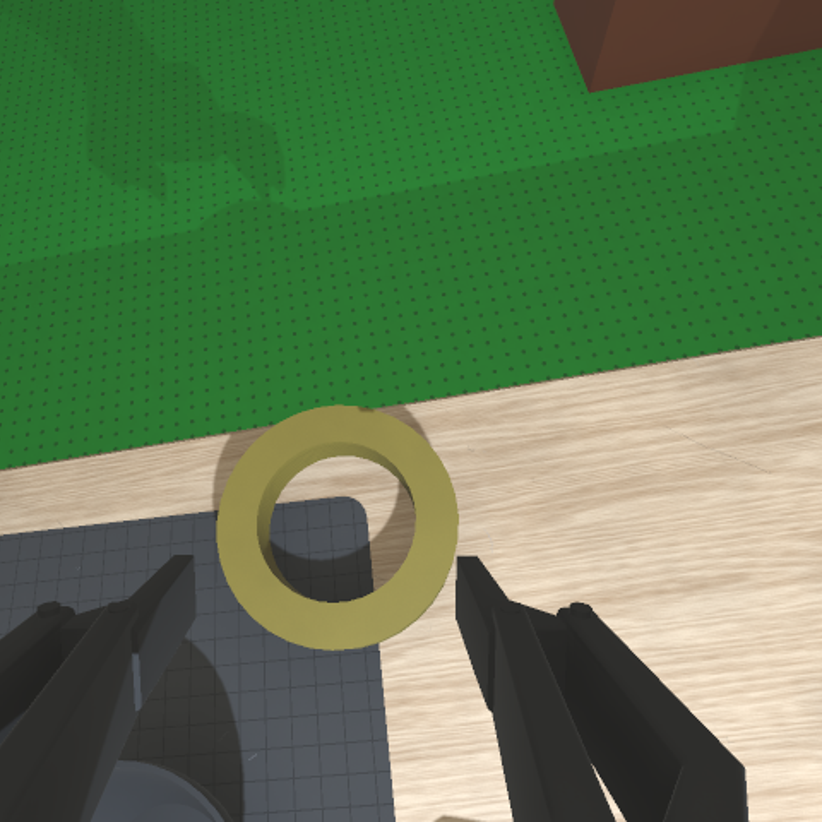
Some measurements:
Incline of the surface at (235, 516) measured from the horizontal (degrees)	0
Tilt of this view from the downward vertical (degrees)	22
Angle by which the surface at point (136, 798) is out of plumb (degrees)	30
